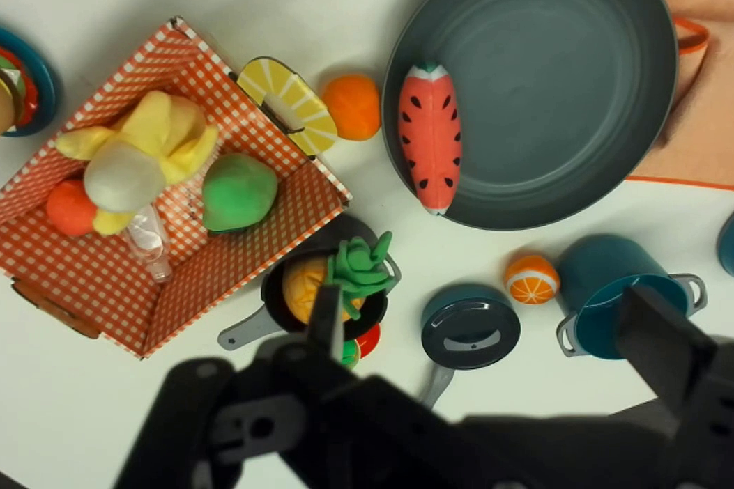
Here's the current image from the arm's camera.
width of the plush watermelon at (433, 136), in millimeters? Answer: 51 millimeters
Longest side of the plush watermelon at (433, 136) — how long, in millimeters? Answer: 126 millimeters
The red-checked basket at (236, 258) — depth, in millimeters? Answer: 467 millimeters
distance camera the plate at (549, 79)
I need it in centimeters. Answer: 45.7 centimeters
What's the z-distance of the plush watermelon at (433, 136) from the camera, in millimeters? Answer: 427 millimeters
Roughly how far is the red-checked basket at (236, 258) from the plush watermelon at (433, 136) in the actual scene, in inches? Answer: 8.2 inches
